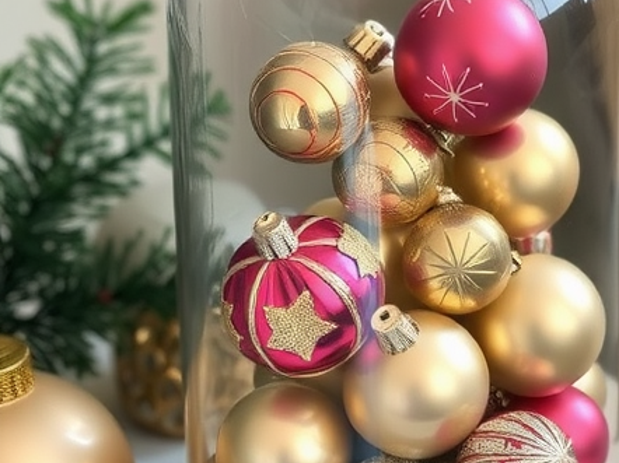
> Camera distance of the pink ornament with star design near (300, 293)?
The depth is 730 mm.
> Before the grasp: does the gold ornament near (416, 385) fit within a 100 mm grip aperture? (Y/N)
Y
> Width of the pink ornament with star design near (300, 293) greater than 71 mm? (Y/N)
N
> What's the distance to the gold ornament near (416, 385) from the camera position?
Estimated at 735 mm.
